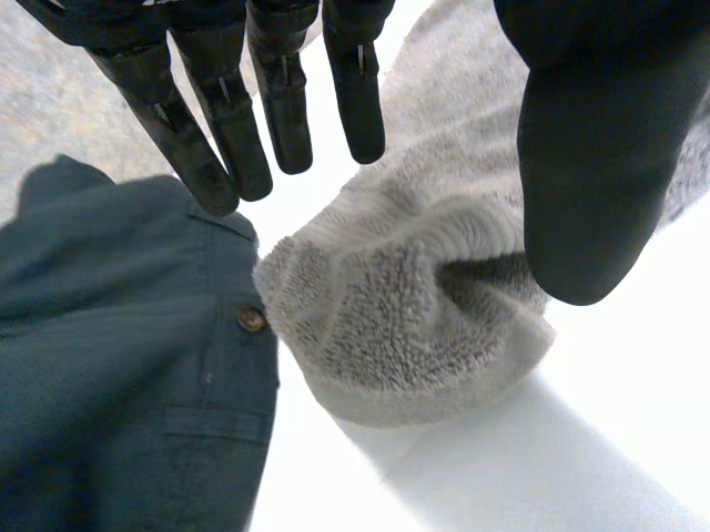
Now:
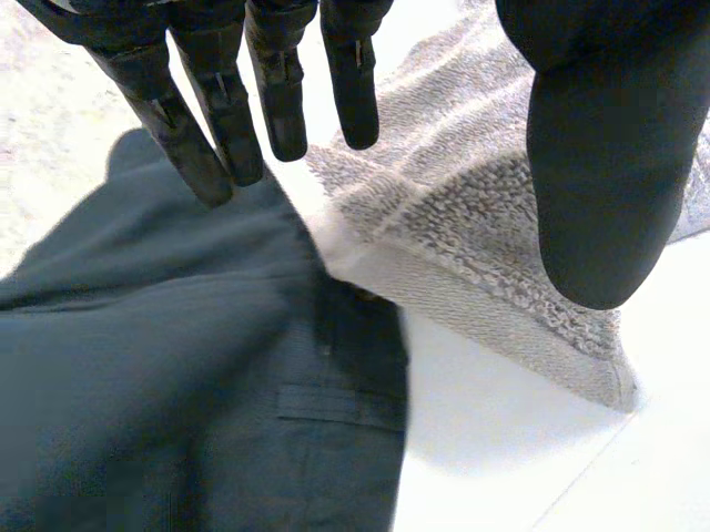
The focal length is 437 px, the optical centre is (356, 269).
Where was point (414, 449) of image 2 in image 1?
[273, 457]
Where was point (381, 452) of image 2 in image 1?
[247, 460]
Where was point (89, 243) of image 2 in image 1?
out of view
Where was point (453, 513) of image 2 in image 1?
[294, 506]
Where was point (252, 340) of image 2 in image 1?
[144, 371]
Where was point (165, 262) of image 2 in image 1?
[72, 294]
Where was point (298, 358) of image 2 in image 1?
[185, 385]
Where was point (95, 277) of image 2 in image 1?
[3, 308]
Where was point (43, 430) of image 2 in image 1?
out of view
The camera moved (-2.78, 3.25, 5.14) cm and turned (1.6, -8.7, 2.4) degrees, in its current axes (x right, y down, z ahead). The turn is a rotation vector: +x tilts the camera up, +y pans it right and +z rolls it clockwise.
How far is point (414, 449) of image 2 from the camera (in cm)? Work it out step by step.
Match in image 1: (273, 457)
Lens distortion: small
Without the rotation = (273, 457) rotated by (-1.6, 8.7, -2.4) degrees = (348, 470)
Parallax in x = 348 - 414 = -66 px
Pixels from centre = 348 - 356 = -8 px
Depth = (focal length * move right - pixels from centre * move ahead) / parallax = (437 * (-2.78) - (-8) * 5.14) / (-66) = (-1214.86 - (-41.12)) / (-66) = -1173.74 / (-66) = 17.8 cm
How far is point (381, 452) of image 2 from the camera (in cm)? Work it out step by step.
Match in image 1: (247, 460)
Lens distortion: small
Without the rotation = (247, 460) rotated by (-1.6, 8.7, -2.4) degrees = (323, 473)
Parallax in x = 323 - 381 = -58 px
Pixels from centre = 323 - 356 = -33 px
Depth = (focal length * move right - pixels from centre * move ahead) / parallax = (437 * (-2.78) - (-33) * 5.14) / (-58) = (-1214.86 - (-169.62)) / (-58) = -1045.24 / (-58) = 18.0 cm
